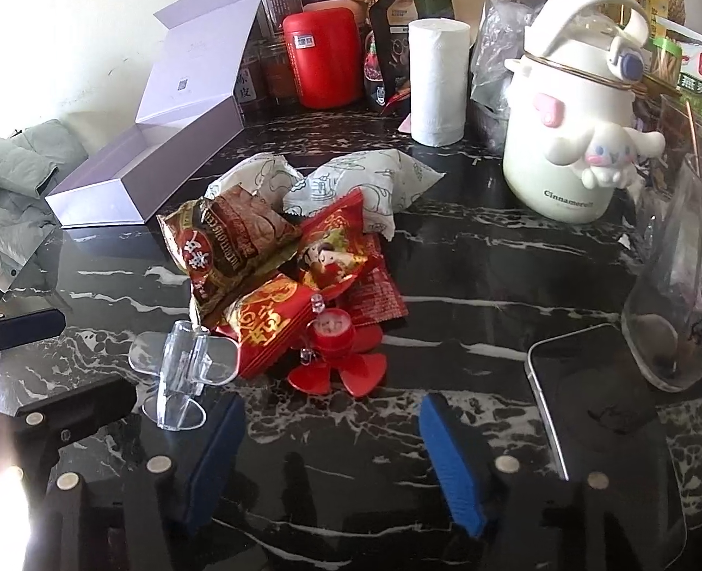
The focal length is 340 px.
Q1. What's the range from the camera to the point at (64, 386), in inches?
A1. About 6.9 inches from the camera.

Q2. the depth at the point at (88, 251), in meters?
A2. Its depth is about 0.294 meters.

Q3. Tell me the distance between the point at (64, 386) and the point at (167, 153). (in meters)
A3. About 0.263 meters apart.

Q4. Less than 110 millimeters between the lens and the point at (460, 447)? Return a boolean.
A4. True

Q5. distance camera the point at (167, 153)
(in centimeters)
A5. Close to 31.4 centimeters.

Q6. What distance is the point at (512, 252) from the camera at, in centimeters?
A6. That's 21.1 centimeters.

